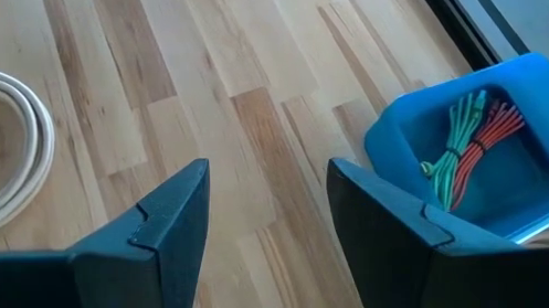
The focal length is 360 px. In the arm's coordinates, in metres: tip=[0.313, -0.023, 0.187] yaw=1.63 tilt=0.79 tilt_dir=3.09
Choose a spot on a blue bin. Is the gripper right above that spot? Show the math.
Blue bin: at (526, 189)
Where the gripper would land: (224, 236)
Offset right in the picture ≈ 0.294 m
Offset up in the picture ≈ 0.049 m
Picture right, in the arm's axes = (cos(yaw), sin(yaw)) = (cos(1.63), sin(1.63)) = (-0.059, 0.998)
Picture up, in the arm's axes = (-sin(yaw), cos(yaw)) = (-0.998, -0.059)
Move = offset right × picture right + offset up × picture up = 0.294 × (-0.059, 0.998) + 0.049 × (-0.998, -0.059) = (-0.066, 0.291) m
New position = tip + move = (0.313, -0.023) + (-0.066, 0.291) = (0.247, 0.268) m
Distance to move = √((-0.066)² + 0.291²) = 0.298 m
Lined up (within 0.02 m)? 0.298 ≥ 0.02, so no
